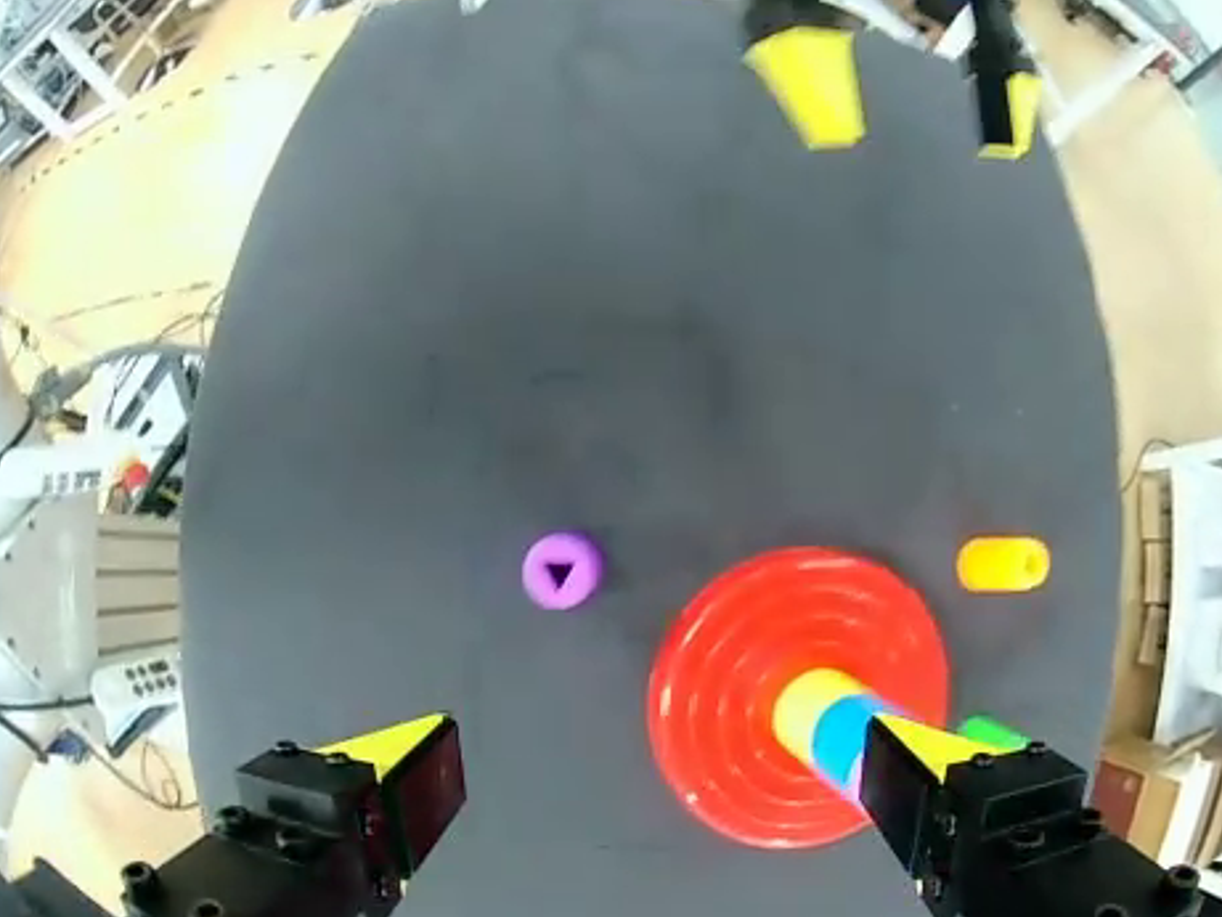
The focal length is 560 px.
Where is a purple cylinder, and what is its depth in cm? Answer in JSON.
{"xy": [557, 573], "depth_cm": 23.9}
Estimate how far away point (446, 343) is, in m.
0.28
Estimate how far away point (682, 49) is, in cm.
30.5
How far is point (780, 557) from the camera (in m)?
0.28
